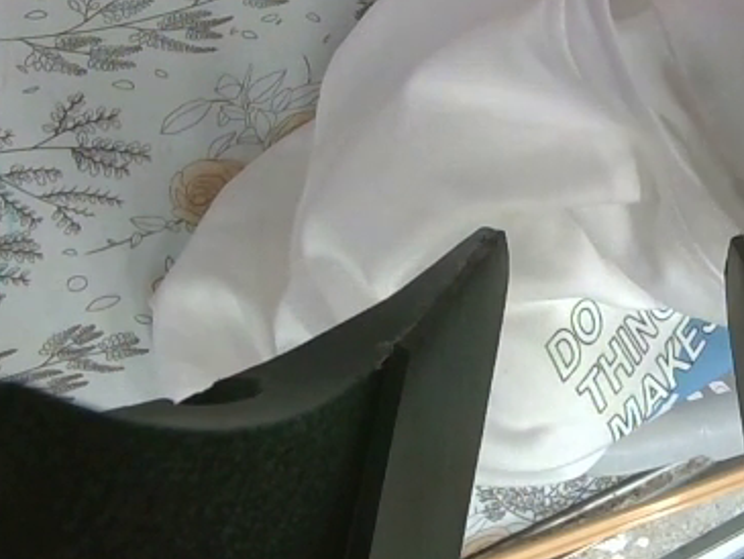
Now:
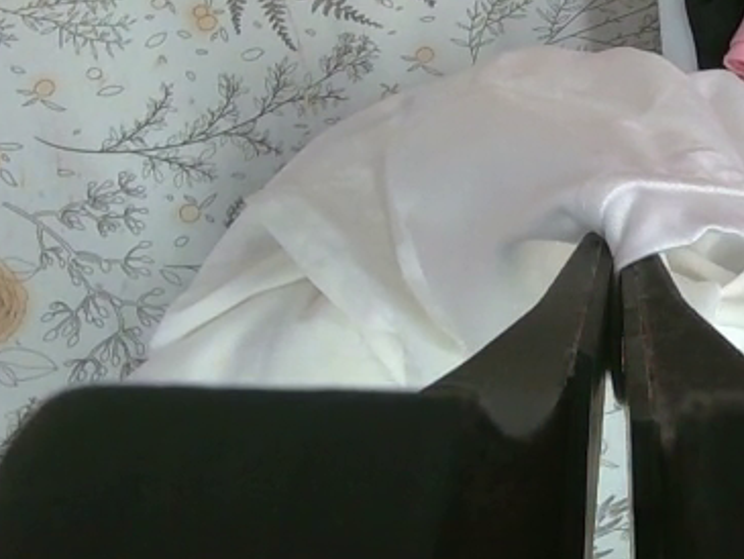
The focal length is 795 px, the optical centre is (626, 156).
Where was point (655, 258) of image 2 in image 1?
moved
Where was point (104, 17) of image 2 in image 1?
out of view
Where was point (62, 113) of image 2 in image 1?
out of view
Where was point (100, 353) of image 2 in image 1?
out of view
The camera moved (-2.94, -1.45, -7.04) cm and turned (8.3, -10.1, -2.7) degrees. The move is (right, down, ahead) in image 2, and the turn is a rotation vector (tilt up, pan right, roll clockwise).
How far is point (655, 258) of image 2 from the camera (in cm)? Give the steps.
In image 1: it moved, so can't triangulate
Depth by eye ≈ 12.9 cm
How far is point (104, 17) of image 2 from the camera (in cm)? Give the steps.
In image 1: out of view, so can't triangulate
Depth by eye ≈ 37.8 cm
